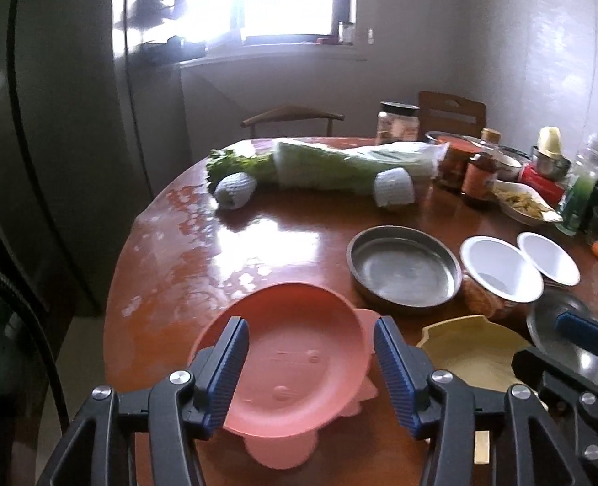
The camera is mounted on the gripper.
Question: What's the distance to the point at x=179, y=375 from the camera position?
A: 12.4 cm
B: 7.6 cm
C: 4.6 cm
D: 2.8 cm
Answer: B

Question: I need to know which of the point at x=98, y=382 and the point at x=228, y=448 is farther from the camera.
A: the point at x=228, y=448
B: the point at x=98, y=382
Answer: B

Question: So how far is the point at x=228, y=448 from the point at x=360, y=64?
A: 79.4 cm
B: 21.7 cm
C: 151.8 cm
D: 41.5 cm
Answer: C

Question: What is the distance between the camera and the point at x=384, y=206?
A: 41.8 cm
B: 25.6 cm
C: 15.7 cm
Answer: A

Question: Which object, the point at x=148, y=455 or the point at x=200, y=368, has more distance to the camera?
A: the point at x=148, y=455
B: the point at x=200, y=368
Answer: A

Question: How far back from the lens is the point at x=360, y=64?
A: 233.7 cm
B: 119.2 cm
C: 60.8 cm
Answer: B

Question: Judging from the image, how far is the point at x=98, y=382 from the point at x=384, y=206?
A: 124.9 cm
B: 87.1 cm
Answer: A

